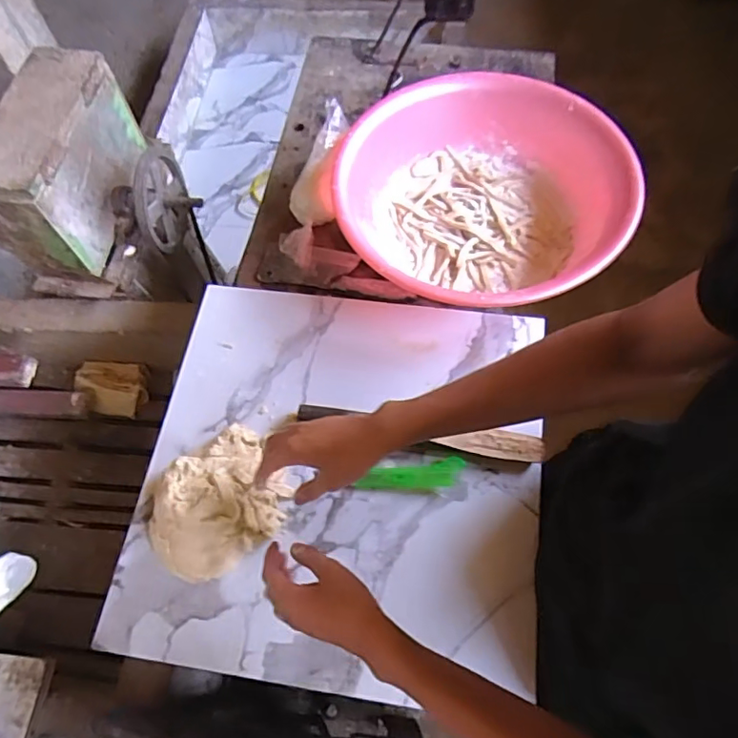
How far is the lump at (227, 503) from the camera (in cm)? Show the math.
Edge pixels: (164, 565), (284, 470)
Real size ~ 18.5 cm
Size in the image = sqrt((284 - 164)**2 + (565 - 470)**2) = 153 px
Focal length ~ 550 px
Depth = focal length * real size / size in the image = 550 * 18.5 / 153 = 66.5 cm
